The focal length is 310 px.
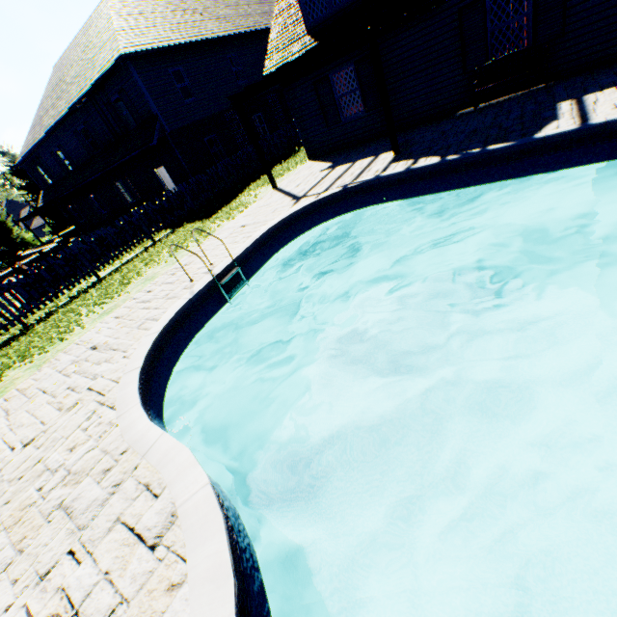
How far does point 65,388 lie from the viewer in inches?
207

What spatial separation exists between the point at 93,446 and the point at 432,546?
4.33 metres

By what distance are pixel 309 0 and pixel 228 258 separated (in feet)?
34.8

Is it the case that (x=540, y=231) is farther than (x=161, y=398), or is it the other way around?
(x=540, y=231)

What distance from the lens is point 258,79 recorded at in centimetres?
2188

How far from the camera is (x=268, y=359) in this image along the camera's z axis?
7.92 m

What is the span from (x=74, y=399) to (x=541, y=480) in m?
6.72

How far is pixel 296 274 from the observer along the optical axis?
8.94 metres

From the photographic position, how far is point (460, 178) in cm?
697

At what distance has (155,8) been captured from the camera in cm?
1920

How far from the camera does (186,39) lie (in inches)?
685

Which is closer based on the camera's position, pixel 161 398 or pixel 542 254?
pixel 161 398

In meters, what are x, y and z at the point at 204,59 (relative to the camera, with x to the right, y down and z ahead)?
(-6.16, -14.82, 18.34)

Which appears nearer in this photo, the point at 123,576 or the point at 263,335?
the point at 123,576

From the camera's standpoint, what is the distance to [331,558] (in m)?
4.09

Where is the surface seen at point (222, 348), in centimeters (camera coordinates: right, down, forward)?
(-195, 90, 697)

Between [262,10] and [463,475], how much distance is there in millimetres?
33585

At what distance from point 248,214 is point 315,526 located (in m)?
8.73

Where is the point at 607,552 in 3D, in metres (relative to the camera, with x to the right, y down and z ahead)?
(3.13, 2.56, 3.23)

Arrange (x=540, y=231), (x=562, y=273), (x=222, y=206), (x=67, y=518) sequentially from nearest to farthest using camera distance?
1. (x=67, y=518)
2. (x=562, y=273)
3. (x=540, y=231)
4. (x=222, y=206)

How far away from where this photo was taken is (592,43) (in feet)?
26.3

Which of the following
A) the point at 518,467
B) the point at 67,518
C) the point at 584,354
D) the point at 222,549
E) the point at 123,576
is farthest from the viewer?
the point at 584,354

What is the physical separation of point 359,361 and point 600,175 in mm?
5781
